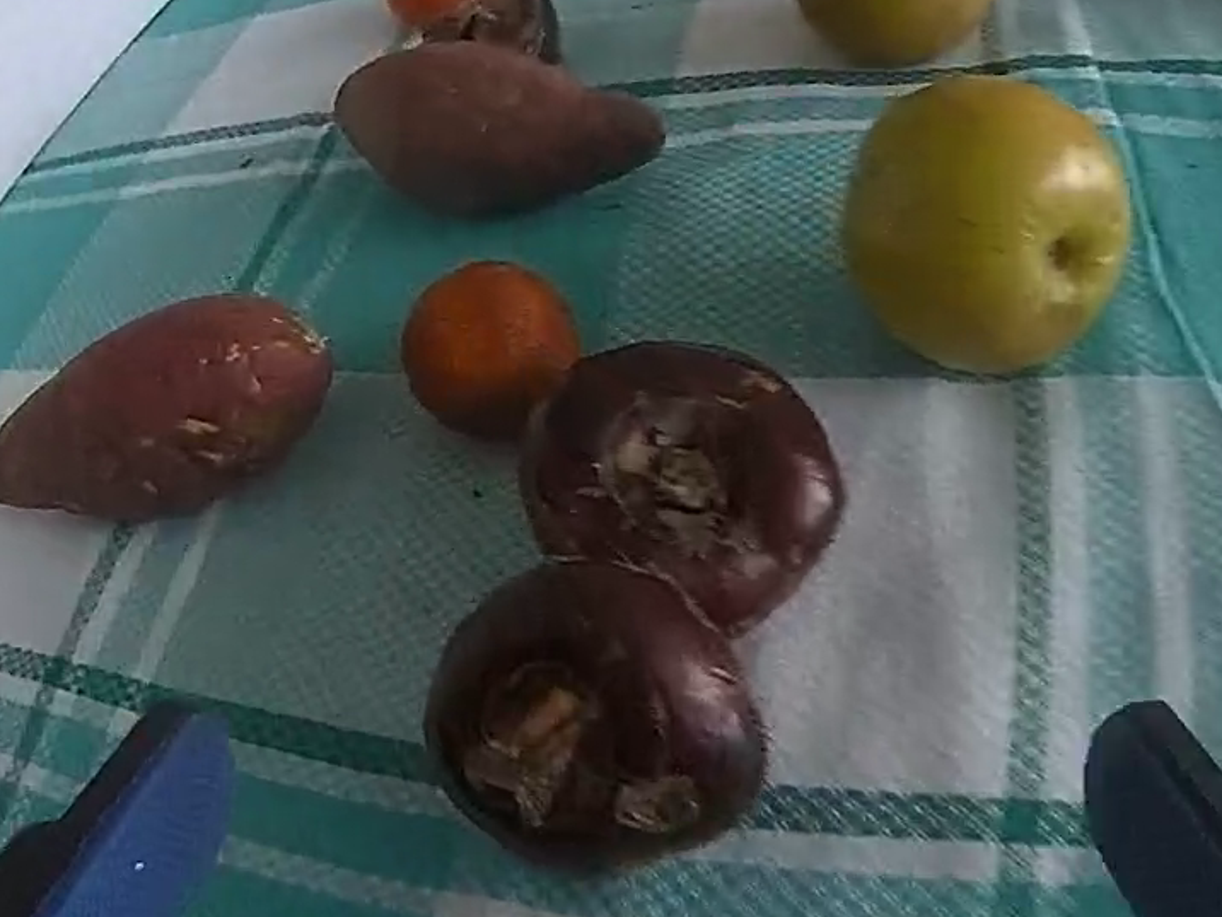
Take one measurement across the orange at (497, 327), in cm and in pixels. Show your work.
Real size ≈ 3.1 cm
Endpoints: (431, 414), (538, 275)
Size in the image = sqrt((538 - 431)^2 + (414 - 275)^2) = 175 px
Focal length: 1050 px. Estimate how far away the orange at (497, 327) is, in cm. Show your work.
Depth = focal length * real size / size in the image = 1050 * 3.1 / 175 = 18.6 cm
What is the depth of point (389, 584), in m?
0.181
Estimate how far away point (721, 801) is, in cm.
12.3
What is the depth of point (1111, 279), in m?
0.162
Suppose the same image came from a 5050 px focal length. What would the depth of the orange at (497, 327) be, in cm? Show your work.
Depth = focal length * real size / size in the image = 5050 * 3.1 / 175 = 89.5 cm
